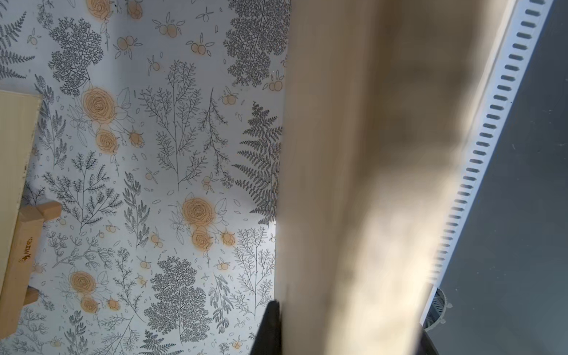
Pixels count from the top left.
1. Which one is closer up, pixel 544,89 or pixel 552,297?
pixel 544,89
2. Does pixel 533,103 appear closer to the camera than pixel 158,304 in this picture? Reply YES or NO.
YES
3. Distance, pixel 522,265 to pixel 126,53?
about 0.603 meters
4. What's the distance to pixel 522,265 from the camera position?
about 0.358 meters
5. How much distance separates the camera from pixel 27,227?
about 0.303 meters
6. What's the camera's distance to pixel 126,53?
about 0.292 meters
